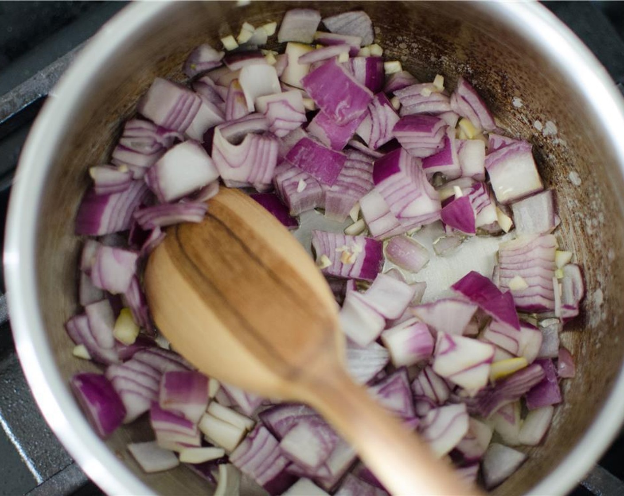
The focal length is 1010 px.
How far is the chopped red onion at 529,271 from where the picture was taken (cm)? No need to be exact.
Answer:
It's roughly 30 cm from the lens.
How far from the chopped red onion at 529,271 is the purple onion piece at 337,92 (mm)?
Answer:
My estimate is 79 mm.
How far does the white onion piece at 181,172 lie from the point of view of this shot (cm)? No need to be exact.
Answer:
It's roughly 29 cm from the lens.
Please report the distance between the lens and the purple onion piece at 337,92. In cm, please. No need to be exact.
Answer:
It's about 30 cm away.
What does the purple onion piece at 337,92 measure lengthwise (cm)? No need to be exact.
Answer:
I'd guess 2 cm.
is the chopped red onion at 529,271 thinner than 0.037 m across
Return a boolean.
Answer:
True
